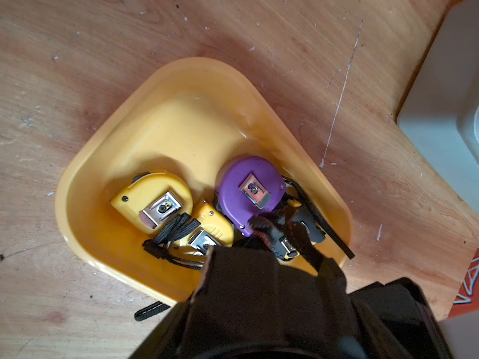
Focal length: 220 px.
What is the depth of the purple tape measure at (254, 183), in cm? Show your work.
Real span ~ 6.9 cm
Edges: (226, 216), (272, 164)
Apparent span = sqrt((272 - 226)**2 + (216 - 164)**2) = 69 px
Distance from the camera = focal length * real span / apparent span = 220 * 6.9 / 69 = 22.0 cm
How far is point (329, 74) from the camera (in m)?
0.271
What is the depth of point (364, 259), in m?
0.374
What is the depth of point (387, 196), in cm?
36.6
